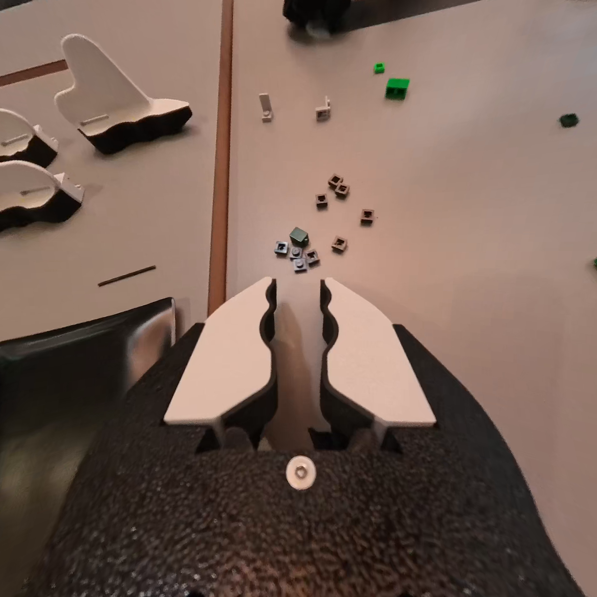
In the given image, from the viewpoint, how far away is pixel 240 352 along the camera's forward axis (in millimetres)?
82

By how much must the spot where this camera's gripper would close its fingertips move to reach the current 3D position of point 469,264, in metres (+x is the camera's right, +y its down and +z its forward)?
(0.101, -0.011, 0.004)

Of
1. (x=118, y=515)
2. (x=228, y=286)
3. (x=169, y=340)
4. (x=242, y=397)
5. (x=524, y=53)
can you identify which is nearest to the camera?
(x=118, y=515)

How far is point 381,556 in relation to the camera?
0.131 ft

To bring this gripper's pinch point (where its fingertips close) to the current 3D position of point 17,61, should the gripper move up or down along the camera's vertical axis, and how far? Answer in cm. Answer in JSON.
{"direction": "up", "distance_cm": 25.4}

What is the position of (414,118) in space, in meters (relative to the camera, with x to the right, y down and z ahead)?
(0.088, -0.137, 0.190)

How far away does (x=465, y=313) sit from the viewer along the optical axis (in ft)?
0.456

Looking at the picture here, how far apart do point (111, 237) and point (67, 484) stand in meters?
0.140

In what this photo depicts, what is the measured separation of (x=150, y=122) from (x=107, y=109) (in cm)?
3.0

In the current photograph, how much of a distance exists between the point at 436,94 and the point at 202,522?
0.277m

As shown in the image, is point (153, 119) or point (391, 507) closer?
point (391, 507)

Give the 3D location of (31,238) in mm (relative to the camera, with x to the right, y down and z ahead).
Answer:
(-194, -43, 182)

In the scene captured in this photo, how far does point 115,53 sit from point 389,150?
29.2cm

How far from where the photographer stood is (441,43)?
8.35 inches

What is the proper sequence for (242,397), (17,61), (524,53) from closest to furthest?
(242,397) → (524,53) → (17,61)

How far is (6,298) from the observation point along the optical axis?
0.166m

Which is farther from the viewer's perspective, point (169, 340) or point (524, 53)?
point (524, 53)

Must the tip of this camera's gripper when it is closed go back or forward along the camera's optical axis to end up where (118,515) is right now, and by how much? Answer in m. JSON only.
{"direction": "back", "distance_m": 0.100}

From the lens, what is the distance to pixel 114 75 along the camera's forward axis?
16.7 cm

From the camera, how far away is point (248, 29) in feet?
0.858

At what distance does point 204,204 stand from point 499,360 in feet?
0.642

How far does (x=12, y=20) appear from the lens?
0.315 meters

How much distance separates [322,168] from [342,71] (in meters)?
0.109

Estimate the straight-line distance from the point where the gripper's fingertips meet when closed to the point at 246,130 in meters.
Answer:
0.156

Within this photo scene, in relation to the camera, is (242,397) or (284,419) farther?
(284,419)

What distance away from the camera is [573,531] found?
10.4 cm

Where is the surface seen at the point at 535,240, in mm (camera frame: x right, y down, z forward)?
(139, -34, 147)
